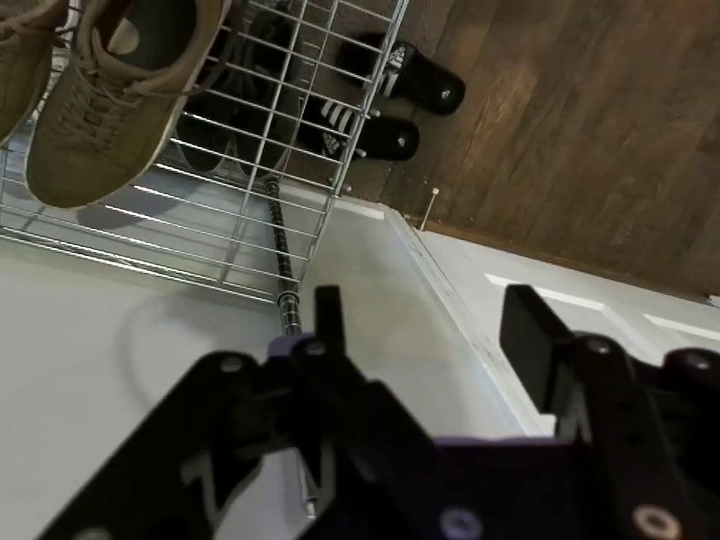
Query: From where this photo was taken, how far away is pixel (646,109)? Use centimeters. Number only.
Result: 140.6
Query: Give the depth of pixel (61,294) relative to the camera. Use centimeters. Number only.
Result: 56.1
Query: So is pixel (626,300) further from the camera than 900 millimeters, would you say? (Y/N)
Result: Y
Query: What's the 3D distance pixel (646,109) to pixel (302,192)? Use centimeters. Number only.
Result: 89.3
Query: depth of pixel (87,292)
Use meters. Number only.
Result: 0.580
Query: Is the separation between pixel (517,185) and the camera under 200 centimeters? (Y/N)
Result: Y
